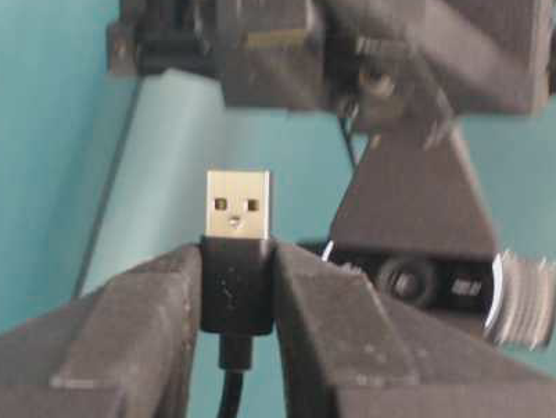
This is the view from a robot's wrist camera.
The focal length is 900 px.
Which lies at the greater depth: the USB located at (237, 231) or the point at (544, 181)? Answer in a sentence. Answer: As for the USB located at (237, 231) and the point at (544, 181), the farther away is the point at (544, 181).
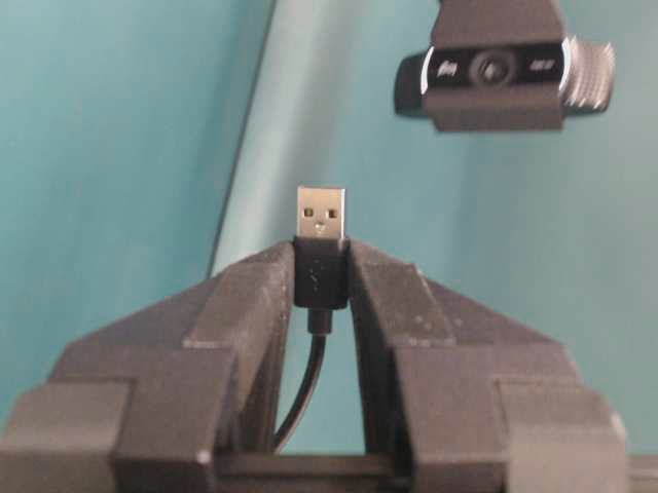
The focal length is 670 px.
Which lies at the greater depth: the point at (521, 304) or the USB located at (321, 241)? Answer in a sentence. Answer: As for the point at (521, 304) and the USB located at (321, 241), the farther away is the point at (521, 304).
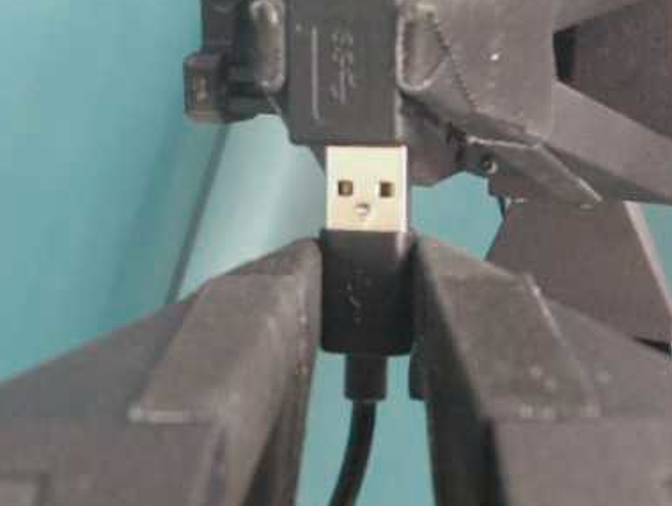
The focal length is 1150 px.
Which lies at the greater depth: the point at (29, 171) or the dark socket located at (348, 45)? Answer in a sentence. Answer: As for the point at (29, 171) and the dark socket located at (348, 45), the farther away is the point at (29, 171).
